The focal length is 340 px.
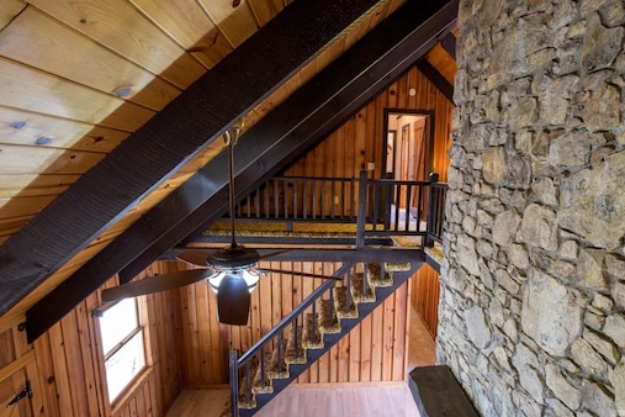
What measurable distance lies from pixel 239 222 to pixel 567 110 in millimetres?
4614

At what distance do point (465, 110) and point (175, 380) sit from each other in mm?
5872

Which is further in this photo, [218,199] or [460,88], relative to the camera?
[218,199]

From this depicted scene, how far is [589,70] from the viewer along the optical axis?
1.14m

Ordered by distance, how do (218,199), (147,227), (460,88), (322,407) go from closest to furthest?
(460,88) < (147,227) < (218,199) < (322,407)

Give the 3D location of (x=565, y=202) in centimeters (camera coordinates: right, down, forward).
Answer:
(99, -2, 124)

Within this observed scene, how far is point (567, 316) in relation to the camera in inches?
47.7

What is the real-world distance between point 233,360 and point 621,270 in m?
4.81

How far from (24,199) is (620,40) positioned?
7.64ft

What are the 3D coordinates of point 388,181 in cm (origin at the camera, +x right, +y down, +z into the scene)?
(91, -30, 392)

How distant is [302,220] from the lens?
193 inches

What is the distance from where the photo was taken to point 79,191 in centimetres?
148

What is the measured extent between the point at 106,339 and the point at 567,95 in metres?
4.87

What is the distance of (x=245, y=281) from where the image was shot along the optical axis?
1.94m

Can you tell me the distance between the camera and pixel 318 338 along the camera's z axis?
16.2 ft

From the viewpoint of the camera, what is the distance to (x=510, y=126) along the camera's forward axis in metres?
1.62

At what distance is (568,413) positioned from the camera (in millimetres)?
1189

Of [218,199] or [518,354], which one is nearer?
[518,354]

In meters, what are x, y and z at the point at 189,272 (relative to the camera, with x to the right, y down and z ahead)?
(-0.69, 0.37, 2.01)

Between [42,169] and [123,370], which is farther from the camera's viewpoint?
[123,370]

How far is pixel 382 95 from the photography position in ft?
19.5

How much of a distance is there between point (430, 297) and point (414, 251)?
4.08 meters

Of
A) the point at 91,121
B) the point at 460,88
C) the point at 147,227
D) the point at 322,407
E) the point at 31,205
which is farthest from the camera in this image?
the point at 322,407
